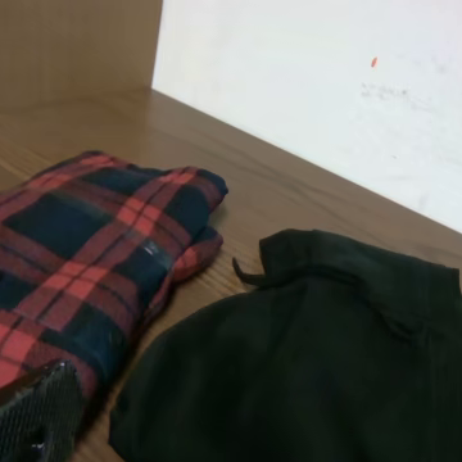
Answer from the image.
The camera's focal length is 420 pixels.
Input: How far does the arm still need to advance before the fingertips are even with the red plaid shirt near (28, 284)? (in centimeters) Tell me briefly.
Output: The red plaid shirt: 12.9 centimetres.
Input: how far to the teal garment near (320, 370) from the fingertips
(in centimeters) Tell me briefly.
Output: It's 16.6 centimetres.
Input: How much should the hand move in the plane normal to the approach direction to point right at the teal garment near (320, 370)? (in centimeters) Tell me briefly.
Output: Move 3.1 centimetres right and 11.3 centimetres down.
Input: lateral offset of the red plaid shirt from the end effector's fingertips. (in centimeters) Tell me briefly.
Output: About 13.8 centimetres left.
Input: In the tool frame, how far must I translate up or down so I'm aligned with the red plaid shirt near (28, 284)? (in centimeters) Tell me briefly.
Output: Move the gripper 5.9 centimetres down.
